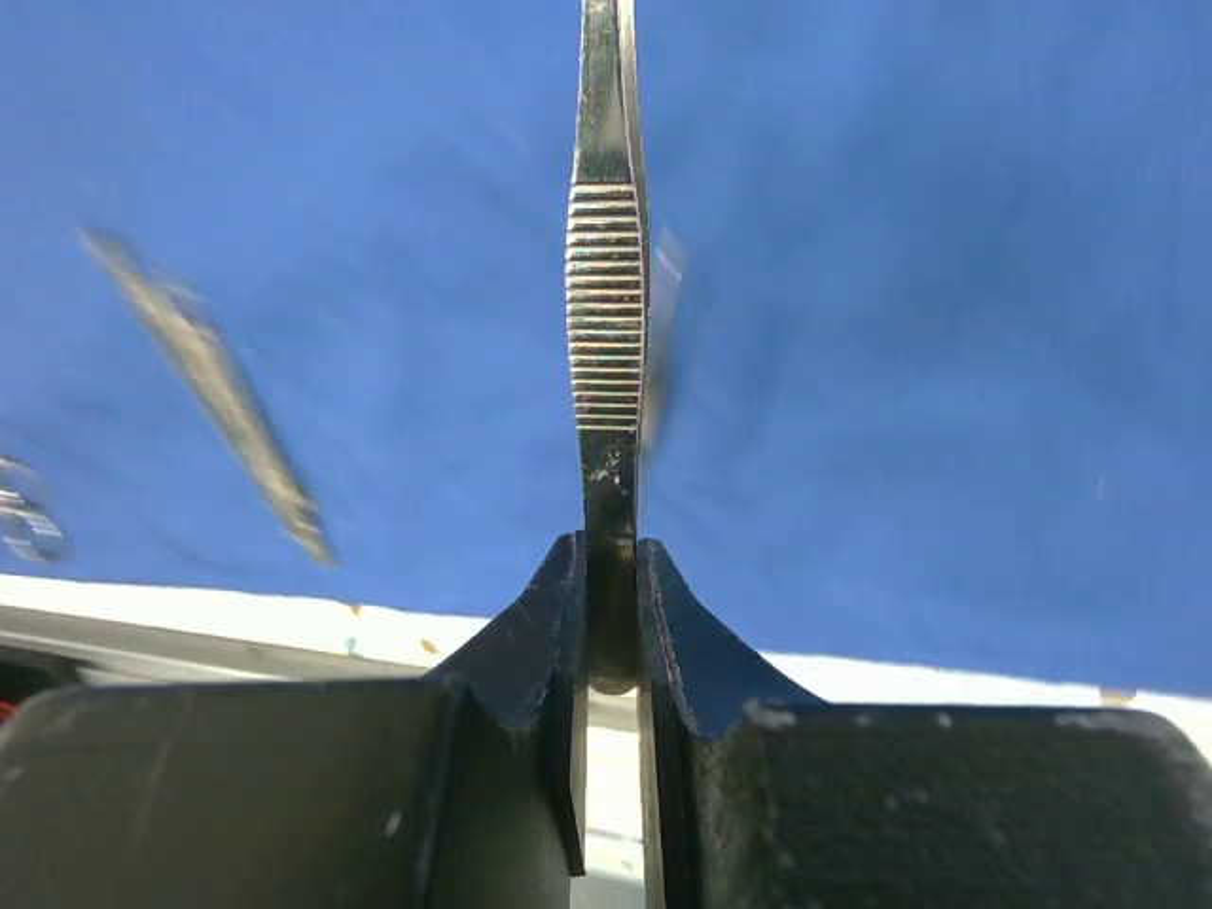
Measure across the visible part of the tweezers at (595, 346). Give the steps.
Physical span ≈ 1.3 cm
Endpoints: (569, 346), (644, 346)
Span in pixels = 644 − 569 = 75 px
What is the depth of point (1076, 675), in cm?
21.0
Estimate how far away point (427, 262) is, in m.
0.22
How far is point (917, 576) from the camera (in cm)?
21.6
